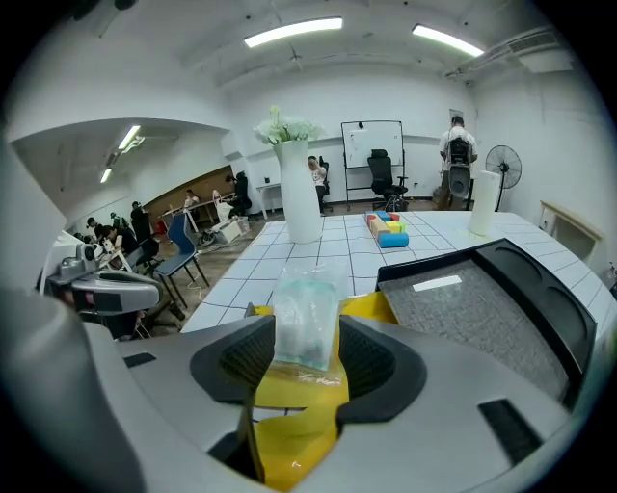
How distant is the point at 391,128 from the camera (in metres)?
2.172

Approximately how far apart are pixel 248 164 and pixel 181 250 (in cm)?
263.0

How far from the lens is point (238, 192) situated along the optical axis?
2.915 meters

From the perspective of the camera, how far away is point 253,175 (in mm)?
3206

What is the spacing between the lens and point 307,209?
0.328 metres

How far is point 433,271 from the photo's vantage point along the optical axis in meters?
0.138

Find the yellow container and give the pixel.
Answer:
[290, 438]

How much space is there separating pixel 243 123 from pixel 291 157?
145.72 inches

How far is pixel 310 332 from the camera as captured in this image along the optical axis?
0.421ft

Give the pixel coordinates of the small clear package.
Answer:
(307,323)

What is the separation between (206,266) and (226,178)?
2.052 meters

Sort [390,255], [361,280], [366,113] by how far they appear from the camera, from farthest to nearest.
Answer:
[366,113], [390,255], [361,280]

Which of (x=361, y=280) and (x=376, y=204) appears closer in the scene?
(x=361, y=280)

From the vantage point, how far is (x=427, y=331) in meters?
0.086

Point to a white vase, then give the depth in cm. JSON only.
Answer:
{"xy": [301, 197], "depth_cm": 31.5}

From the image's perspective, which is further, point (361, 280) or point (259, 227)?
point (259, 227)

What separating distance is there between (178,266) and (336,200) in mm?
3119

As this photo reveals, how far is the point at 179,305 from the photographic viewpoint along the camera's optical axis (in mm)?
1176

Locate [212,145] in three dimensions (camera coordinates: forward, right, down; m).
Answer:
(2.842, -2.354, -2.443)

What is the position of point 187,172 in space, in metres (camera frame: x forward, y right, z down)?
(3.201, -3.397, -2.019)
